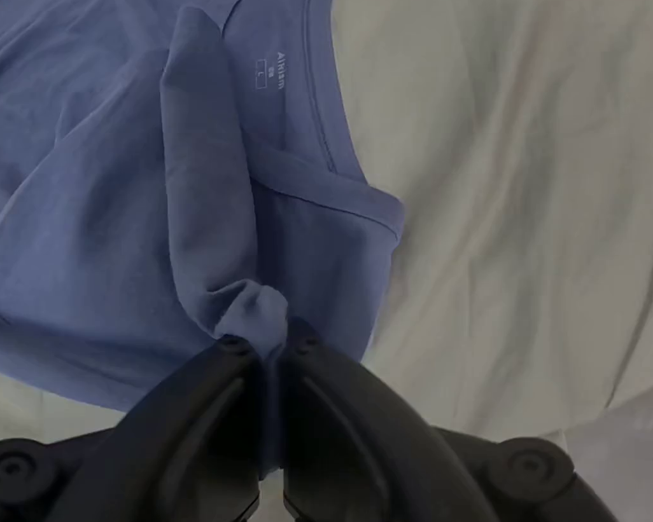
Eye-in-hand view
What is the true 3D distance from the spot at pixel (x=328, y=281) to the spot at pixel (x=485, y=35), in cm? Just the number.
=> 16.6
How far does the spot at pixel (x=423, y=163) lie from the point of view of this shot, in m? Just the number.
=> 0.169
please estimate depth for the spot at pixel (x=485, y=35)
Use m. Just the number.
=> 0.172
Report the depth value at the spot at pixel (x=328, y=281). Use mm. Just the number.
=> 163
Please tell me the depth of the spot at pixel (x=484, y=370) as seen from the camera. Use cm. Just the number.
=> 15.8
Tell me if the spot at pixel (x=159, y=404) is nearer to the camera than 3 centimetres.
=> nope
